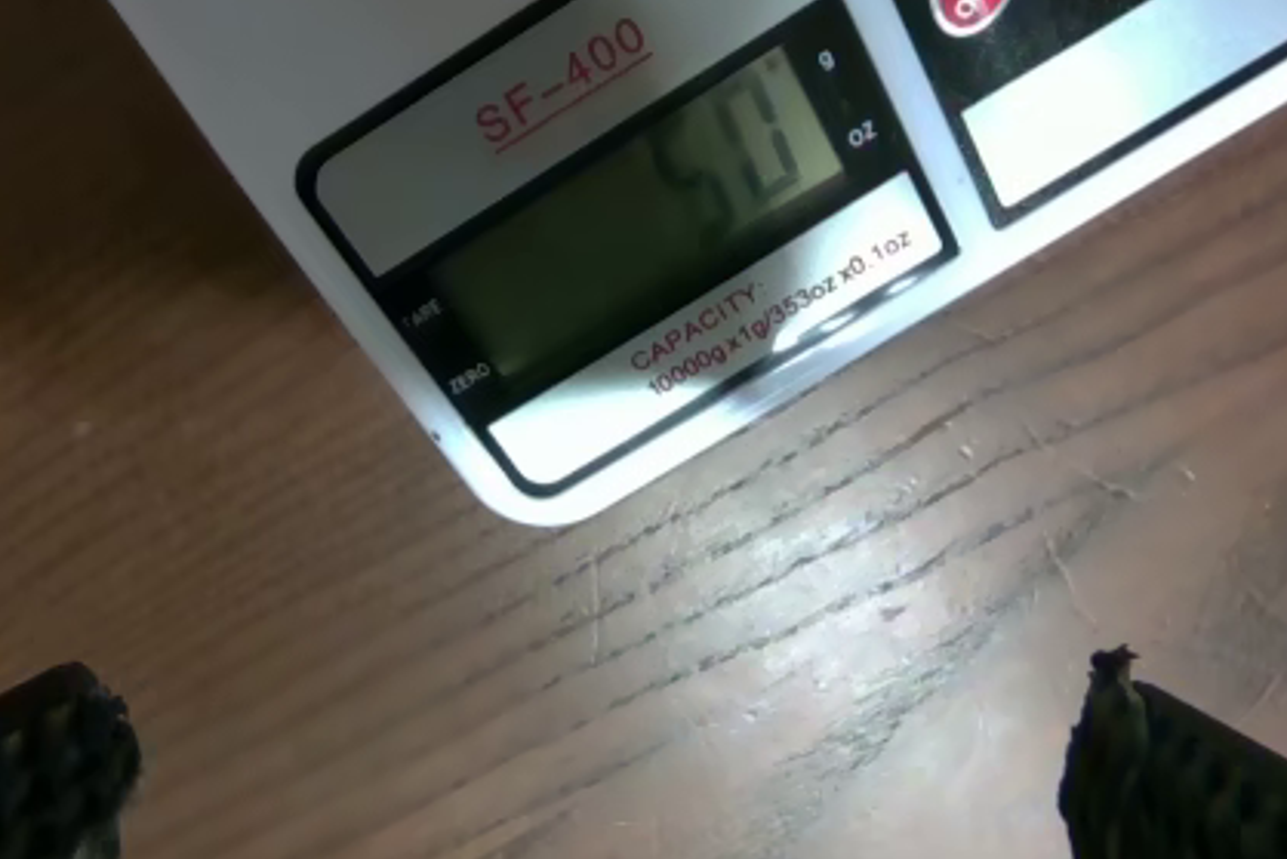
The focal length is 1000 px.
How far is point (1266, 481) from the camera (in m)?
0.164
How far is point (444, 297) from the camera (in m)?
0.129
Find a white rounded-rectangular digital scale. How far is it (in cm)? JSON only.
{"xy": [651, 93], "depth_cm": 12.3}
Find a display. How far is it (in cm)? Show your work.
Location: (611, 247)
Edge pixels: (472, 338), (817, 117)
Apparent size = √((817 − 472)² + (338 − 117)²) = 410 px
Actual size ≈ 5.2 cm
Depth = focal length × actual size / apparent size = 1000 × 5.2 / 410 = 12.7 cm
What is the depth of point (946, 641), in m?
0.169
